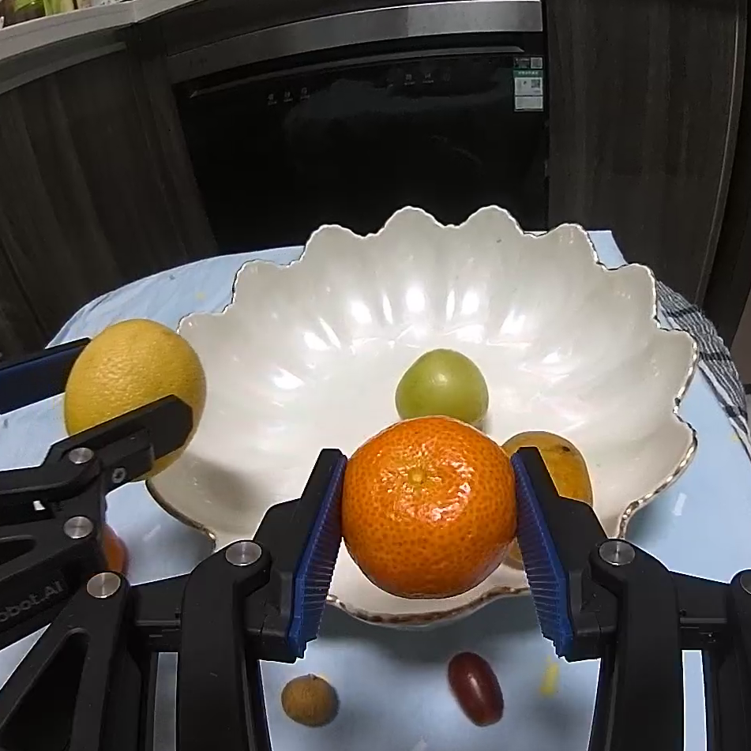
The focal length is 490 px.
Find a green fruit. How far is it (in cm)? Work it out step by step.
Location: (444, 383)
Edges: (399, 382), (486, 388)
Size in pixels = √((486 - 399)² + (388 - 382)²) = 87 px
Real size ≈ 4.5 cm
Distance from the camera = focal length × real size / size in pixels = 490 × 4.5 / 87 = 25.3 cm
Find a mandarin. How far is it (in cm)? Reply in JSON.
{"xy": [427, 490], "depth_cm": 9.9}
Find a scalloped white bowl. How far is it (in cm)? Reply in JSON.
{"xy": [309, 351], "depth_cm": 32.4}
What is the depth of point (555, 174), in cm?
73.1
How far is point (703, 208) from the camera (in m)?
0.740
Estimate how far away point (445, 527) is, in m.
0.095
